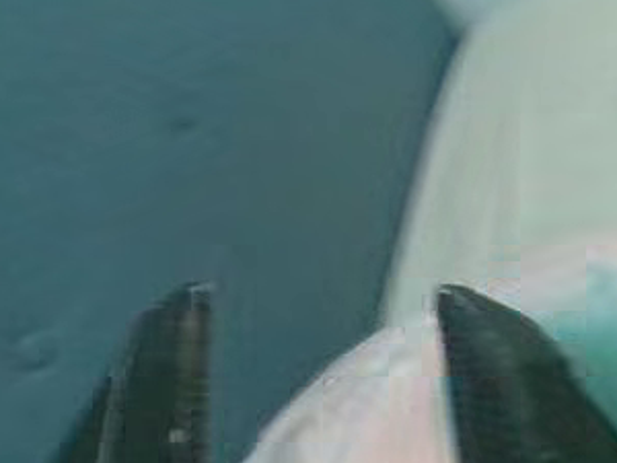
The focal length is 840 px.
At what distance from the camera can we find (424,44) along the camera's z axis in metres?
0.980

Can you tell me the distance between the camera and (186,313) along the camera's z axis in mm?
97

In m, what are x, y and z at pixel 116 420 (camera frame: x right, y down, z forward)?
(-0.019, 0.019, 0.083)

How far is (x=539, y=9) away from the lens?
0.941 m

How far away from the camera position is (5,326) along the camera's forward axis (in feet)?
1.689

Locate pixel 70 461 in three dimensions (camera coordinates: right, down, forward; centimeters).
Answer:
(-2.3, 2.2, 7.9)

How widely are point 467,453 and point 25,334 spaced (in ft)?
1.568

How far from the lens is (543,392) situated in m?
0.093

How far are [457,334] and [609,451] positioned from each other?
0.022 meters

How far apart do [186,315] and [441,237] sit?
2.415 feet

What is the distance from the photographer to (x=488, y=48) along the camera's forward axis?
3.163 feet

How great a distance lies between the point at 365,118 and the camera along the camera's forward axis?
91.2 cm

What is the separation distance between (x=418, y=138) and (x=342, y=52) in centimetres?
13.5

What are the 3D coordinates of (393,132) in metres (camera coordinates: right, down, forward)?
(0.094, -0.111, 0.938)

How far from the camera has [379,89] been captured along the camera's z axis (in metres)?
0.930

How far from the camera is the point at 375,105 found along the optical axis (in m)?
0.923
